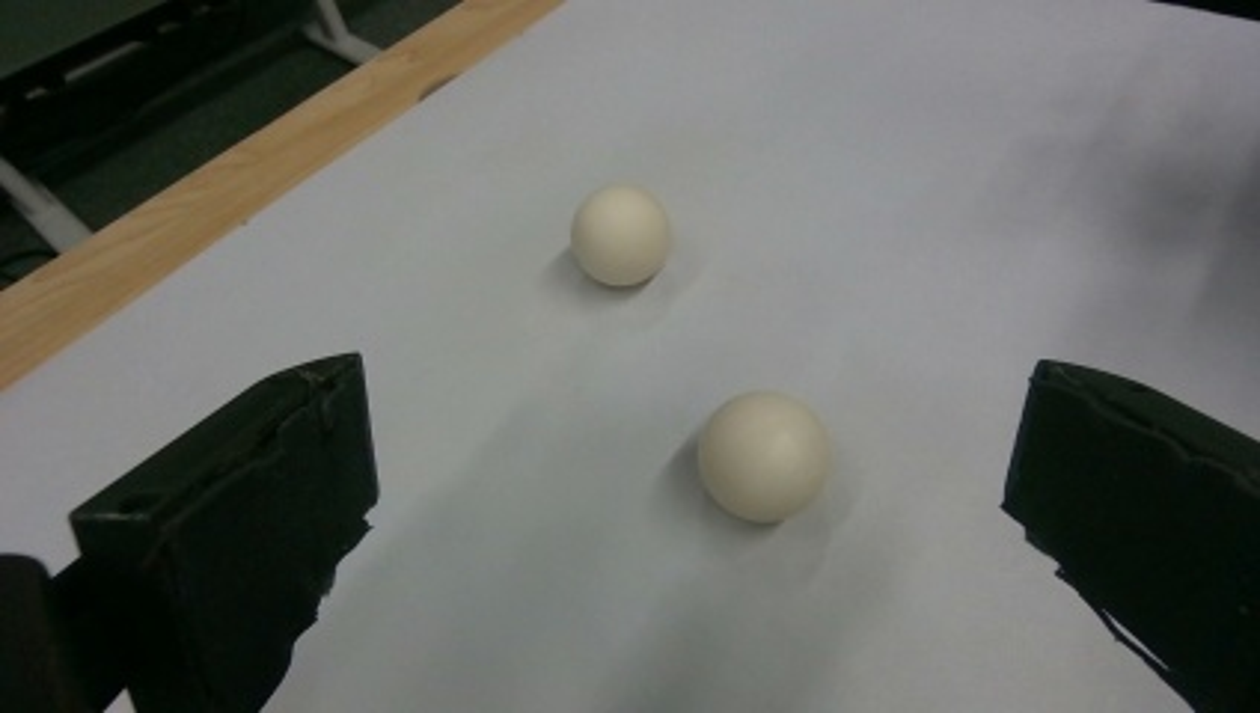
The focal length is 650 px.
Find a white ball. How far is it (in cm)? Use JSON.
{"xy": [762, 438], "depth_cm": 18.6}
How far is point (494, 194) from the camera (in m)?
0.312
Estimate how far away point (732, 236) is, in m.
0.284
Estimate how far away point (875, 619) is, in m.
0.190
